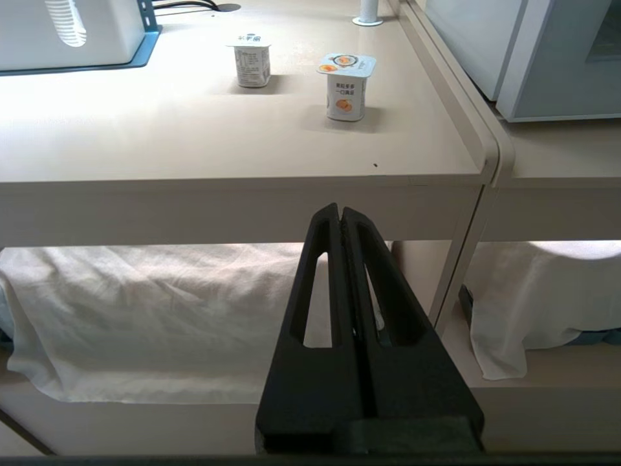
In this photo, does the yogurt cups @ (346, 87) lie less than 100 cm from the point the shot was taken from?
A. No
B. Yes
B. Yes

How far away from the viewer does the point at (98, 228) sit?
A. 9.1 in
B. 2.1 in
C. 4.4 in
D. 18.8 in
D. 18.8 in

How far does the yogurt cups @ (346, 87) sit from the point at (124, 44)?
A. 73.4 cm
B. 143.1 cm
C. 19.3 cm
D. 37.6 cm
D. 37.6 cm

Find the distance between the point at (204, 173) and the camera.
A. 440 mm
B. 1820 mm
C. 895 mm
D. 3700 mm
A. 440 mm

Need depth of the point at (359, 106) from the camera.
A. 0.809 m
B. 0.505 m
B. 0.505 m

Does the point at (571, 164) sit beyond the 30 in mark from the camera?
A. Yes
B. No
B. No

